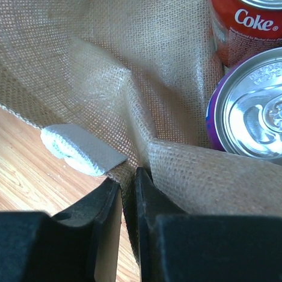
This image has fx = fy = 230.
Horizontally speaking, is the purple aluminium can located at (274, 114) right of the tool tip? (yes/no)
yes
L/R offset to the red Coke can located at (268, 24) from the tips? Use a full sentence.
Lining my fingers up with the red Coke can located at (268, 24) takes a sideways move of 6.2 centimeters right.
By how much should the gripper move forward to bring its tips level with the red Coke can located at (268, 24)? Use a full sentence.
Along the tool axis, the red Coke can located at (268, 24) sits beyond the tool tip by 2.2 centimeters.
